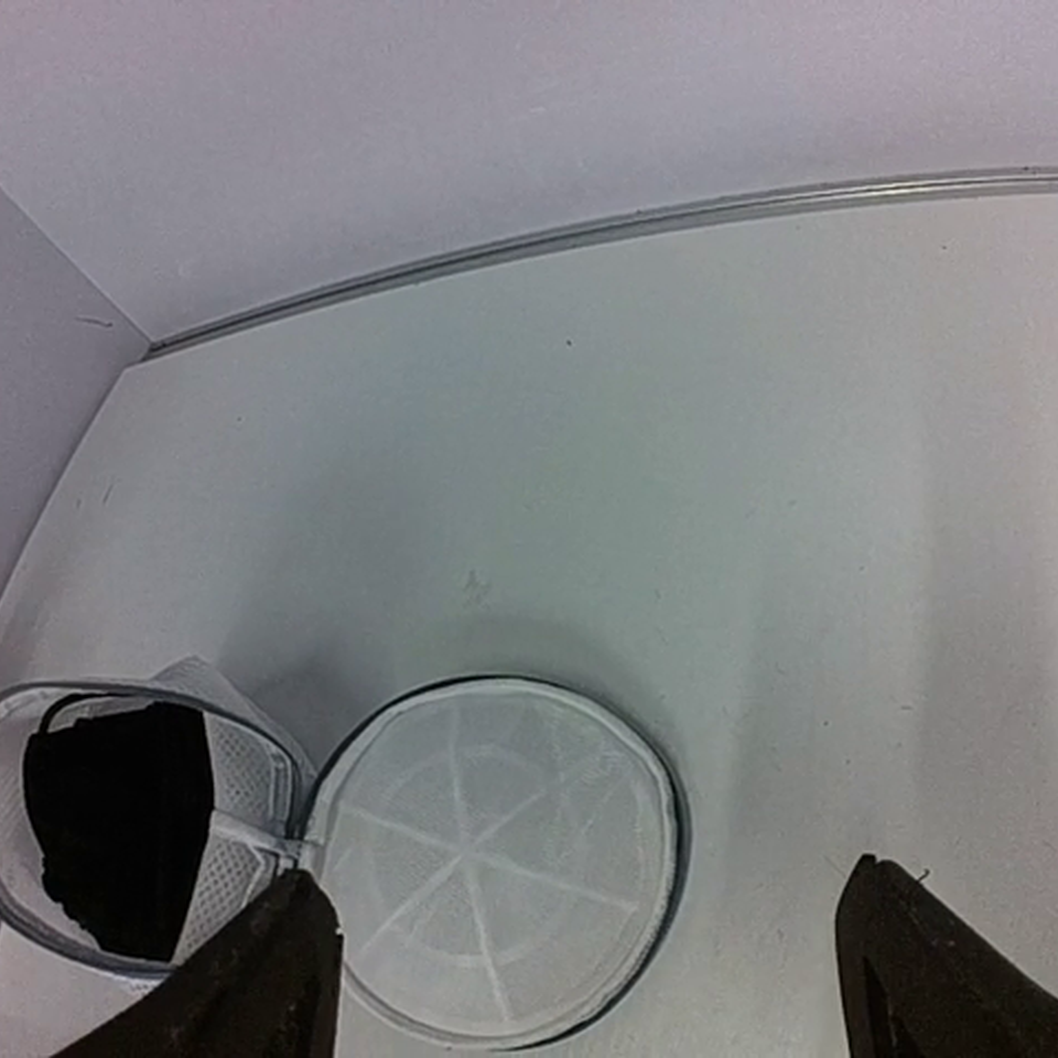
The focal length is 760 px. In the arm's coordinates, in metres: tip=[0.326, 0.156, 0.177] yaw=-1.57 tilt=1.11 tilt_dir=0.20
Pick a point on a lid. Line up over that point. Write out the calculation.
Lid: at (492, 849)
Going straight down, the gripper lands at: (793, 952)
Error right in the image ≈ -0.122 m
Error up in the image ≈ 0.052 m
Image right, in the arm's axes = (cos(yaw), sin(yaw)) = (cos(-1.57), sin(-1.57)) = (0.001, -1.000)
Image up, in the arm's axes = (-sin(yaw), cos(yaw)) = (1.000, 0.001)
Move = error right * image right + error up * image up = -0.122 * (0.001, -1.000) + 0.052 * (1.000, 0.001) = (0.052, 0.122) m
Goal = tip + move = (0.326, 0.156) + (0.052, 0.122) = (0.378, 0.278) m
Distance to move = sqrt(0.052^2 + 0.122^2) = 0.133 m
Lined up before moving (within 0.02 m)? 0.133 >= 0.02, so no
